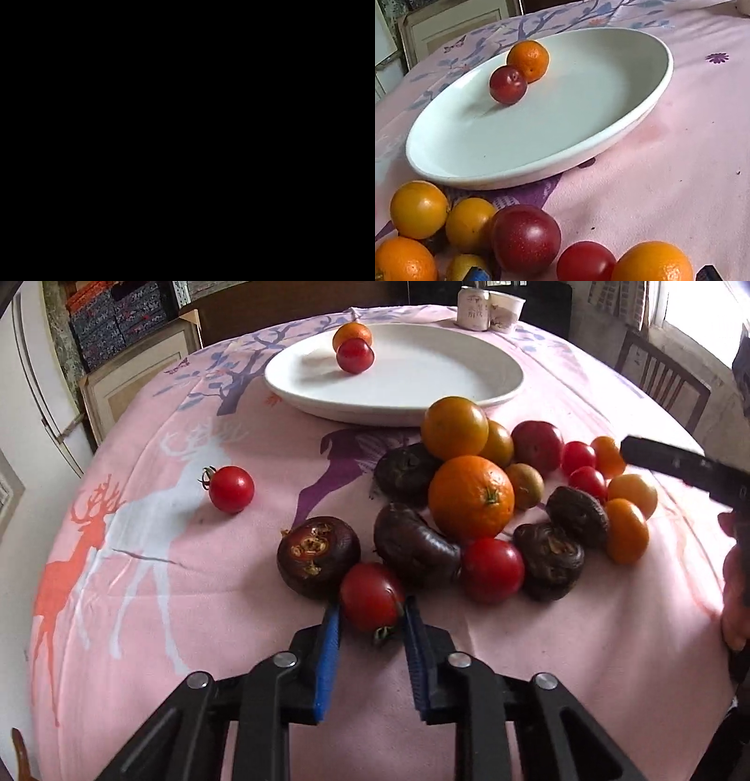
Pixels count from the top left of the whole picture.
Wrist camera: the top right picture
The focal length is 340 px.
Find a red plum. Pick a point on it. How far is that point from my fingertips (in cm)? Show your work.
Where the fingertips would meet: at (597, 277), depth: about 12.9 cm
Red plum: at (508, 85), depth: about 31.3 cm
Ahead = object depth - fingertip depth = 31.3 - 12.9 = 18.4 cm
Right of the fingertips: about -8.5 cm
Down from the fingertips: about -13.2 cm
Straight-line distance = sqrt(ahead^2 + right^2 + down^2) = sqrt(18.4^2 + (-8.5)^2 + (-13.2)^2) = 24.2 cm
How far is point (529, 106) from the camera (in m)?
0.327
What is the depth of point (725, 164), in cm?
21.0
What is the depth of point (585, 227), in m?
0.203
